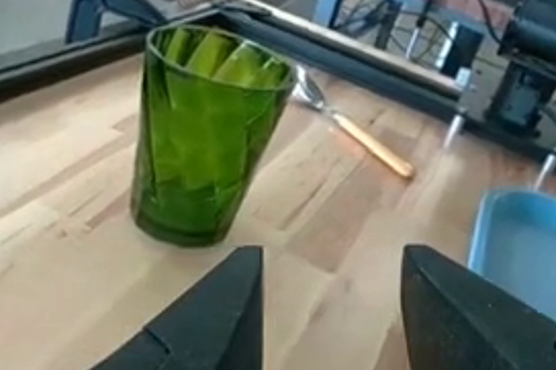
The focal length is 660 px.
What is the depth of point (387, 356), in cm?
37.0
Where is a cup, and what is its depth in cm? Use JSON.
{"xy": [191, 166], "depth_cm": 37.7}
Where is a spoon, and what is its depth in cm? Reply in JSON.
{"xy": [379, 148], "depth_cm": 61.5}
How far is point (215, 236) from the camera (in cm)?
41.1
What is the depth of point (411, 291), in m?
0.100
